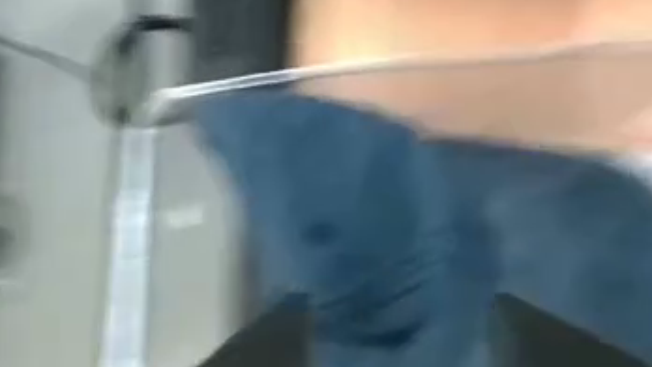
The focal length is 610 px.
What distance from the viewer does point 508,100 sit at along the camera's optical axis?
28.1cm

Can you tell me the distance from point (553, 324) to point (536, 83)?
0.208m

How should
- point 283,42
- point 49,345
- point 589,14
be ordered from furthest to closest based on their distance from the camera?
point 49,345, point 283,42, point 589,14

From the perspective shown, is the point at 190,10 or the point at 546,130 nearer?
the point at 546,130

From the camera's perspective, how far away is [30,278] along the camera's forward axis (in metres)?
2.027

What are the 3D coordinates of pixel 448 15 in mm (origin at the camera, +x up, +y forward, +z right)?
(83, 302, 61)

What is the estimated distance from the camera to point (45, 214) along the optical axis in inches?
78.48

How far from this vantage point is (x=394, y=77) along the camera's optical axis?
31.6 cm

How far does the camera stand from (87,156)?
189.4cm

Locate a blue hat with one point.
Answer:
(482, 255)

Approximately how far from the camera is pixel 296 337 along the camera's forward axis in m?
0.086

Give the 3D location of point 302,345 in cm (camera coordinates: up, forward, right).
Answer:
(-2.5, 9.2, -0.4)

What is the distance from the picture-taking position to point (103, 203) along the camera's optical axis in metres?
1.830

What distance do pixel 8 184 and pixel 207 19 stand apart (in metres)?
2.051

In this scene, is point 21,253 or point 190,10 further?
point 21,253

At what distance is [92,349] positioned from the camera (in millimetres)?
1817

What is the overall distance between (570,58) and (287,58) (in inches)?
6.21

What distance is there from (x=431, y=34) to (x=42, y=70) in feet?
6.709
